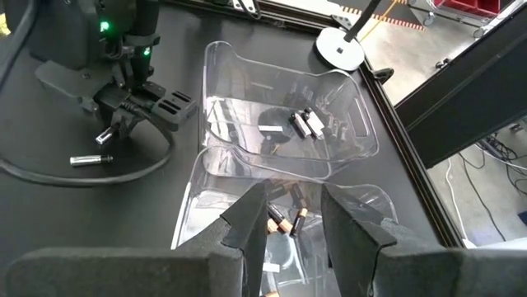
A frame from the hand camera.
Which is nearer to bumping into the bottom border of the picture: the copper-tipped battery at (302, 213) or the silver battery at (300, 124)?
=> the copper-tipped battery
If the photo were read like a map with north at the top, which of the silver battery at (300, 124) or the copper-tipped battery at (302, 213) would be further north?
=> the silver battery
